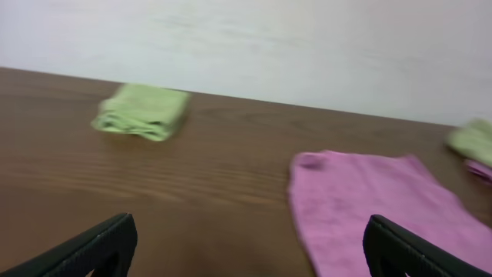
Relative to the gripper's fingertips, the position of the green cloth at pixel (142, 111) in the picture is higher.
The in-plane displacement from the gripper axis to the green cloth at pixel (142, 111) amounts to 7.2 in to the left and 2.9 in down.
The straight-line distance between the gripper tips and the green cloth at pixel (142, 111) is 15.3 in.
